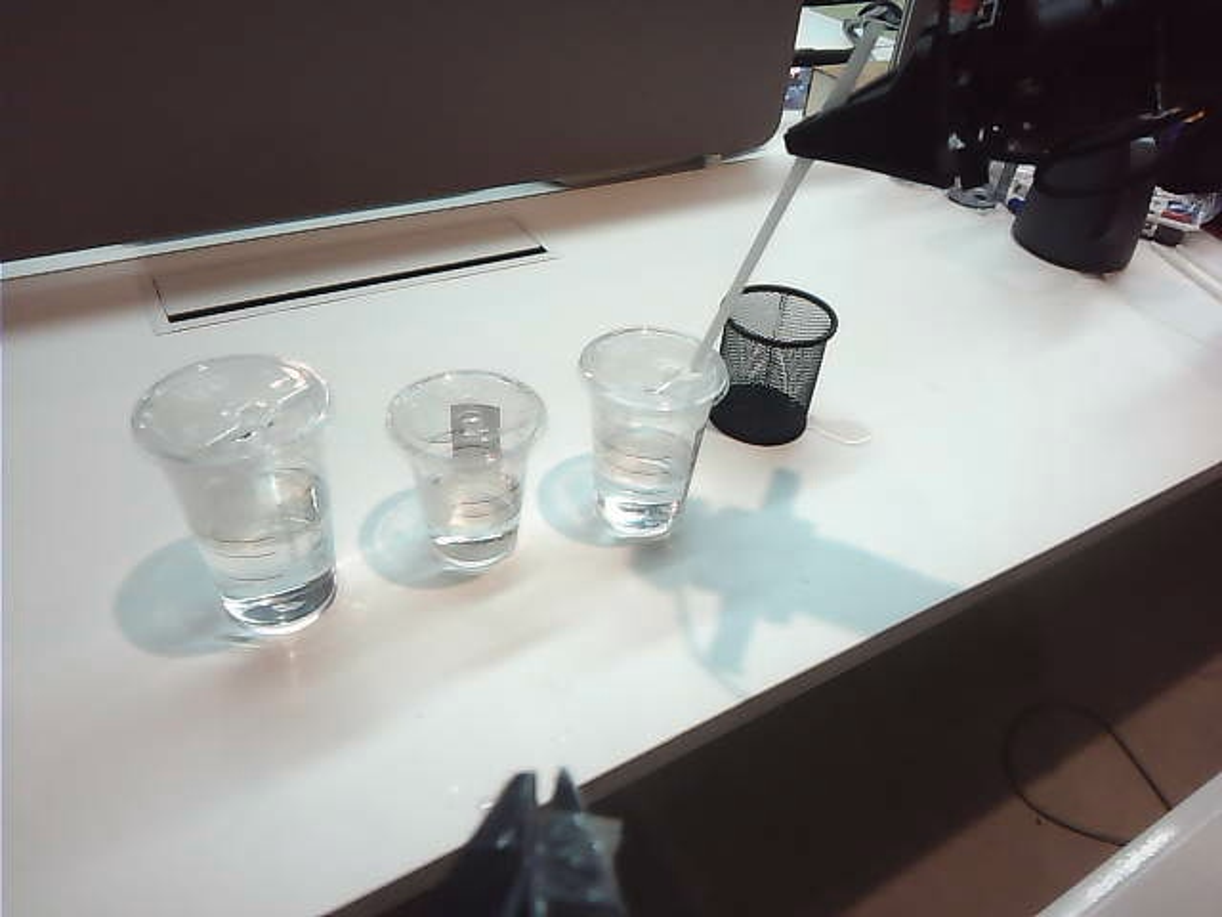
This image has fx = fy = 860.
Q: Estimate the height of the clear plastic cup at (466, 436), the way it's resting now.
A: 113 millimetres
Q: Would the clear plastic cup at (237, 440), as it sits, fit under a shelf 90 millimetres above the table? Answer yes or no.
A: No
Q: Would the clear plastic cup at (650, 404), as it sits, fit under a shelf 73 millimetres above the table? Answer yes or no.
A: No
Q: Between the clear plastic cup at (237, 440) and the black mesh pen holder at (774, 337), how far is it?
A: 411 millimetres
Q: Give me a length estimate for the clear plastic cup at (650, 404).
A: 136 millimetres
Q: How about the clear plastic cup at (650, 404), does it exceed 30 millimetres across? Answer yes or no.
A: Yes
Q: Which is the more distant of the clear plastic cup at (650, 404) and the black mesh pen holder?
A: The black mesh pen holder
